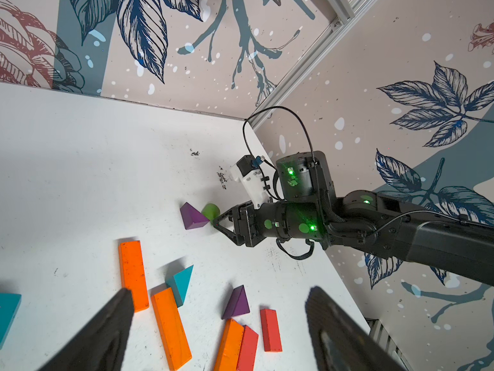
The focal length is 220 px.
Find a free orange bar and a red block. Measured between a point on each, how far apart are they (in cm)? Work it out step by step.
Free orange bar: pixel (163, 300), depth: about 30.9 cm
Red block: pixel (272, 346), depth: about 37.4 cm
Difference across the image: about 20.4 cm
Depth difference = 37.4 - 30.9 = 6.5 cm
Distance = sqrt(difference across the image^2 + depth difference^2) = sqrt(20.4^2 + 6.5^2) = 21.4 cm
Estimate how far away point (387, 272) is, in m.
0.61
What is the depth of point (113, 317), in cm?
7.8
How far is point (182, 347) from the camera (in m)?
0.29
